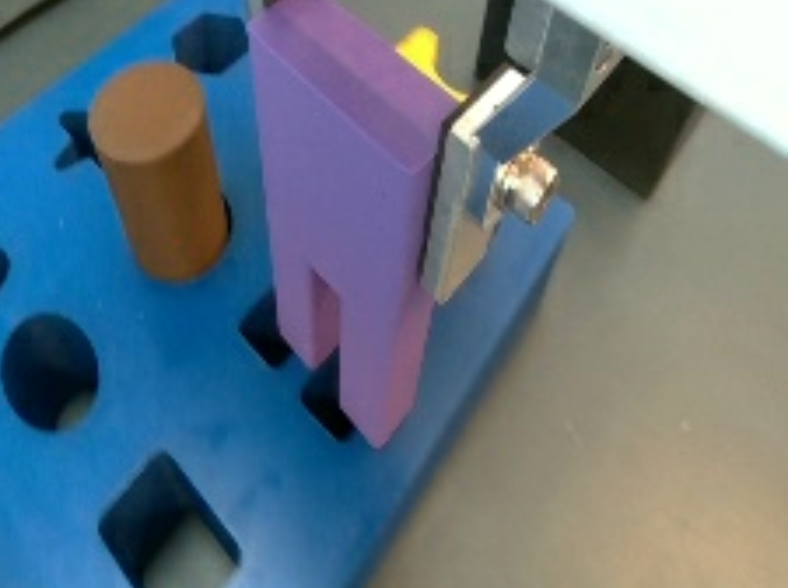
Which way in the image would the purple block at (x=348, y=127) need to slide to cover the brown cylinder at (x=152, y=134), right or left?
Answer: left
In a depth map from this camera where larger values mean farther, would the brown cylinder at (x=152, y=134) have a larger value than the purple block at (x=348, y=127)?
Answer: yes
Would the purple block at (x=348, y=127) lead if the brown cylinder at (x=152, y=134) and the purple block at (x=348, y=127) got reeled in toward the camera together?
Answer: yes
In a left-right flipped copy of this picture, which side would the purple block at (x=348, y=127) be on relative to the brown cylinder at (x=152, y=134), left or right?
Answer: left
